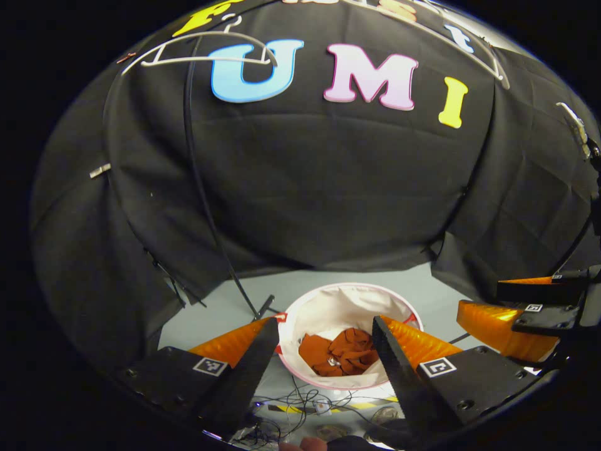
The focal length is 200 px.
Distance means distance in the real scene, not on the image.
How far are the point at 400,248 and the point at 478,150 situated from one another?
591 mm

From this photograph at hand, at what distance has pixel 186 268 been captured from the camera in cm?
75.1

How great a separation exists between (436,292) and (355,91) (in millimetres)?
1008

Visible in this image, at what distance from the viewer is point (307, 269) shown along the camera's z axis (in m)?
0.91

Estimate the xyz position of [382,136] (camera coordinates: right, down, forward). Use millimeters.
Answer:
(228, -298, 493)

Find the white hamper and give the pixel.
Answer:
(327, 306)

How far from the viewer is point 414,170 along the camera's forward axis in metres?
0.54

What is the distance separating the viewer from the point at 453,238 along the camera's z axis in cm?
63.5

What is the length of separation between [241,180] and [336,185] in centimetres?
29.7

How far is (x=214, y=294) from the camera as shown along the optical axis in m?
0.84

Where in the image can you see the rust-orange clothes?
(340, 351)

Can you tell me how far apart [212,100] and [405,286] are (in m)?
1.10

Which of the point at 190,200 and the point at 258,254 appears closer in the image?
the point at 190,200

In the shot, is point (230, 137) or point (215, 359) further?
point (230, 137)

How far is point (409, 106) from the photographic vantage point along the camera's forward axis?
16.47 inches

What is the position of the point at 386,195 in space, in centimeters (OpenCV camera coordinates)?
(28.5, -11.5, 61.6)

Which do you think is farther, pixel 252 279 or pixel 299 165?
pixel 252 279

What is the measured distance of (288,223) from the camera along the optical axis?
2.309ft

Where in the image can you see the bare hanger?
(208, 54)

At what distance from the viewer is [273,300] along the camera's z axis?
0.83m
